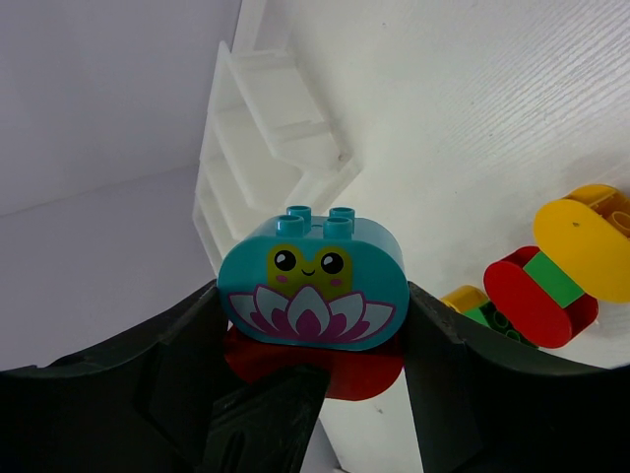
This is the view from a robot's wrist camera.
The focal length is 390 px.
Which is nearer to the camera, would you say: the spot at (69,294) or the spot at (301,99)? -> the spot at (301,99)
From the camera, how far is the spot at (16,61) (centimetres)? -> 47.0 cm
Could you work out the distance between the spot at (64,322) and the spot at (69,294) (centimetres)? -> 5.5 cm
